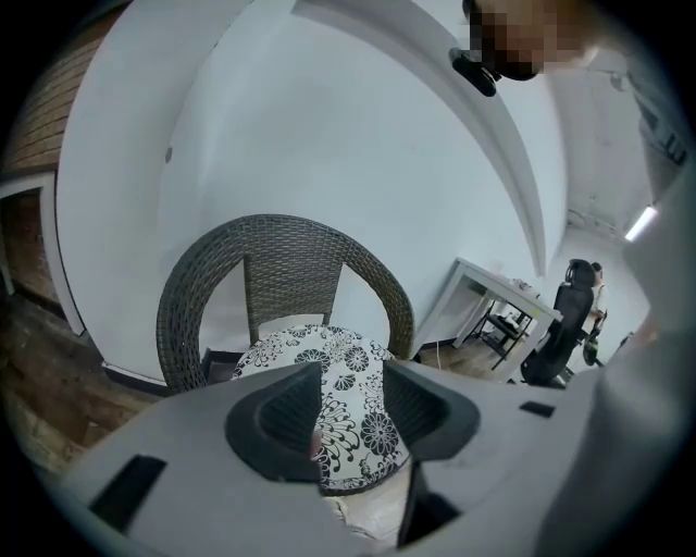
The estimated depth of the surface at (343, 181) from the camera is 17.7 inches.
From where the picture was taken, the surface at (443, 325) is about 44.7 inches away.
Between the surface at (263, 236) and the surface at (439, 215), the distance is 27.2 inches.
Of the surface at (493, 195) and the surface at (263, 236), the lower depth value goes to the surface at (263, 236).
